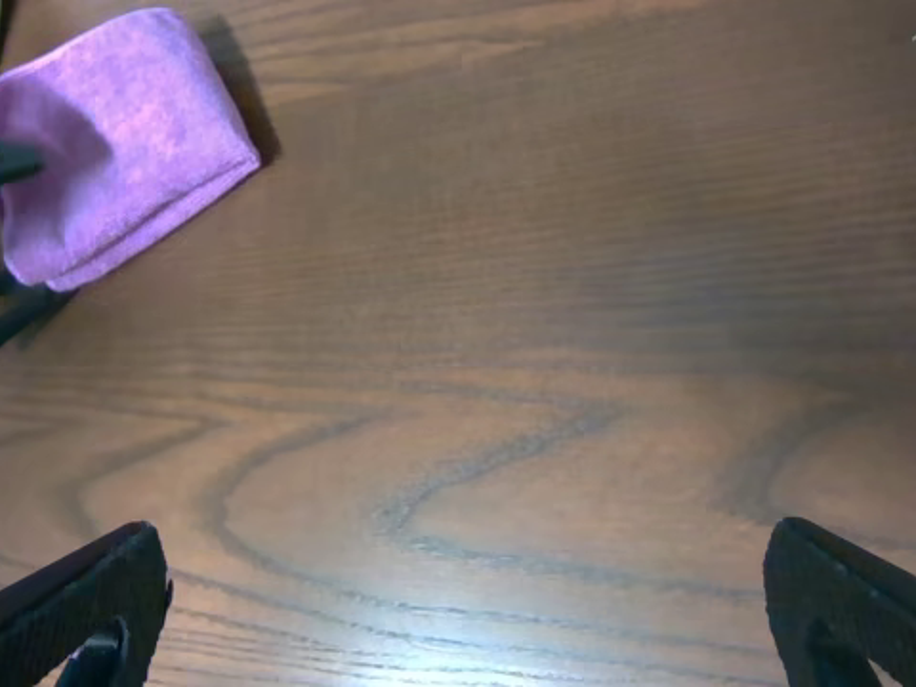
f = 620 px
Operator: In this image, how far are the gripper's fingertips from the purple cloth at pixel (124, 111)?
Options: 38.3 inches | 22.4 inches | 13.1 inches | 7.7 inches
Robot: 13.1 inches
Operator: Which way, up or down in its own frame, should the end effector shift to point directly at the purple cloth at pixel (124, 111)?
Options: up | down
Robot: up
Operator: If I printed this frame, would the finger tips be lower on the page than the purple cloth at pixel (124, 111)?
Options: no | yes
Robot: yes
